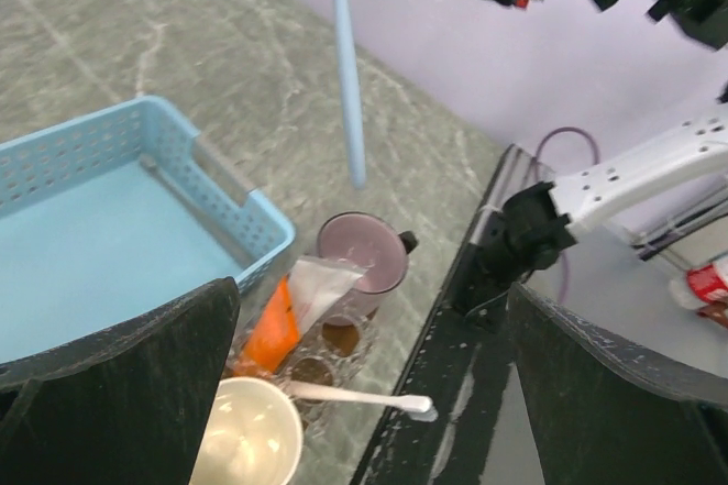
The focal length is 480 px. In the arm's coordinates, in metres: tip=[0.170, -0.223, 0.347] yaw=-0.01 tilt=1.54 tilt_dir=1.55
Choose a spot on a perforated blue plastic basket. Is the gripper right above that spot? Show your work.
Perforated blue plastic basket: pixel (98, 215)
Where the gripper would land: (226, 472)
Offset right in the picture ≈ -0.168 m
Offset up in the picture ≈ 0.219 m
Picture right, in the arm's axes = (cos(yaw), sin(yaw)) = (cos(-0.01), sin(-0.01)) = (1.000, -0.010)
Picture up, in the arm's axes = (-sin(yaw), cos(yaw)) = (0.010, 1.000)
Move = offset right · picture right + offset up · picture up = -0.168 · (1.000, -0.010) + 0.219 · (0.010, 1.000) = (-0.166, 0.221) m
Target = tip + move = (0.170, -0.223) + (-0.166, 0.221) = (0.004, -0.002) m
Length of the move = √((-0.166)² + 0.221²) = 0.276 m
Lined up (within 0.02 m)? 0.276 ≥ 0.02, so no
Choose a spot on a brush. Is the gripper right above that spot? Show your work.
Brush: pixel (416, 405)
Where the gripper would land: (226, 472)
Offset right in the picture ≈ 0.091 m
Offset up in the picture ≈ 0.021 m
Picture right, in the arm's axes = (cos(yaw), sin(yaw)) = (cos(-0.01), sin(-0.01)) = (1.000, -0.010)
Picture up, in the arm's axes = (-sin(yaw), cos(yaw)) = (0.010, 1.000)
Move = offset right · picture right + offset up · picture up = 0.091 · (1.000, -0.010) + 0.021 · (0.010, 1.000) = (0.091, 0.020) m
Target = tip + move = (0.170, -0.223) + (0.091, 0.020) = (0.261, -0.203) m
Length of the move = √(0.091² + 0.020²) = 0.093 m
Lined up (within 0.02 m)? 0.093 ≥ 0.02, so no
